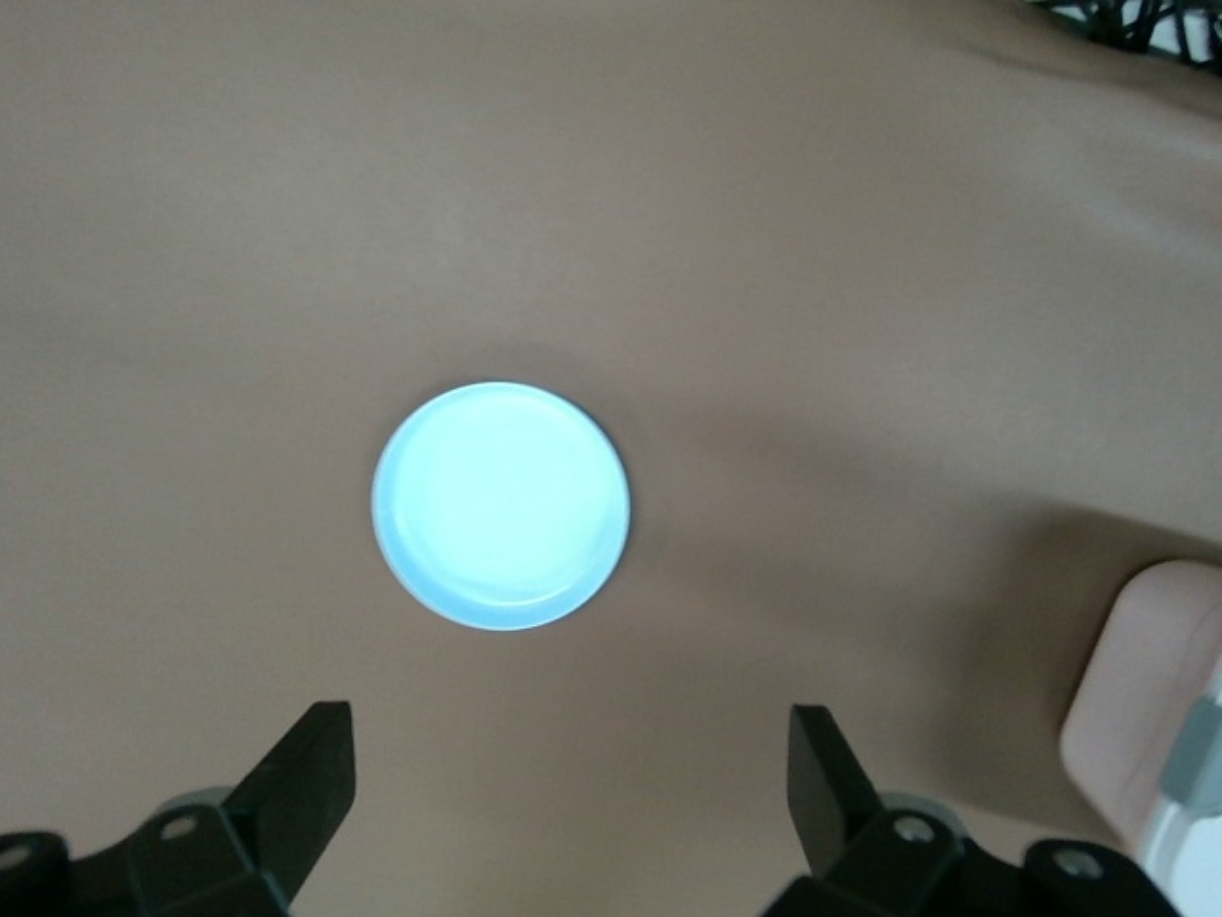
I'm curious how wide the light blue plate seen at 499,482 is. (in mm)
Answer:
189 mm
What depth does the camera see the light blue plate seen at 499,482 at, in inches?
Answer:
21.8 in
